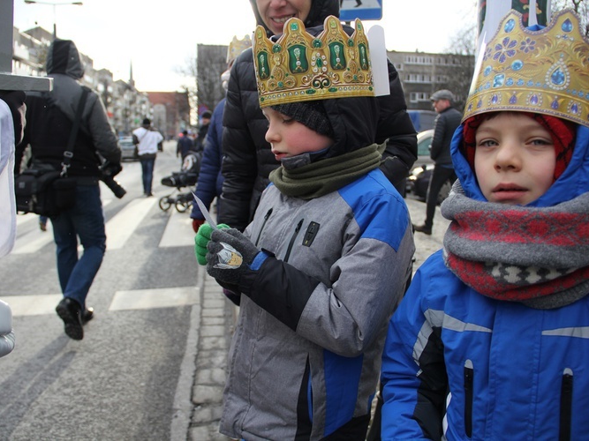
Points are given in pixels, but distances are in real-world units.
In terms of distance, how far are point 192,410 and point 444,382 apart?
2.18m

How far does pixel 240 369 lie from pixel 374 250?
25.3 inches

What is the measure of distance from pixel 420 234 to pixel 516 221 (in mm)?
6302

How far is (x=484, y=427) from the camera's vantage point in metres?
1.29

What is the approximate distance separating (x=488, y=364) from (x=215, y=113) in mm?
3111

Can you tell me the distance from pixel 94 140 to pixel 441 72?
52266 mm

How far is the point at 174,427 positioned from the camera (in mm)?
3076

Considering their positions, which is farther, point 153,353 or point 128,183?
point 128,183

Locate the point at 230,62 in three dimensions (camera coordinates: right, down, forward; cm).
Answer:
(-54, -133, 460)

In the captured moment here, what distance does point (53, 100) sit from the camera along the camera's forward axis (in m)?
4.05

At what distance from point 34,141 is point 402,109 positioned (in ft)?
9.47

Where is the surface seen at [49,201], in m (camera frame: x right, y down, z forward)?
(-1.79, -0.14, 4.00)

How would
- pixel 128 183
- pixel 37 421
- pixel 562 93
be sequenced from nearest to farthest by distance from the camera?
pixel 562 93
pixel 37 421
pixel 128 183

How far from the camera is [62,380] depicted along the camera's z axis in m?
3.63

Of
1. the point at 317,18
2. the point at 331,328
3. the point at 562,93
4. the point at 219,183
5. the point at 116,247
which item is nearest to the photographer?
the point at 562,93

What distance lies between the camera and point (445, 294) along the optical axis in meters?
1.39

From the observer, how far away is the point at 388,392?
58.3 inches

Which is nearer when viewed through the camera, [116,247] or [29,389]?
[29,389]

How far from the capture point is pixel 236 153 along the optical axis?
2.82 meters

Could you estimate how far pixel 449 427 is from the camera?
137cm

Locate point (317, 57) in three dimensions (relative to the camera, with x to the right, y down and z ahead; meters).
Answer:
(0.07, -0.52, 1.75)

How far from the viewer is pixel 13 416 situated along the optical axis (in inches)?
125

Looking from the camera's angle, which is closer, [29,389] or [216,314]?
[29,389]
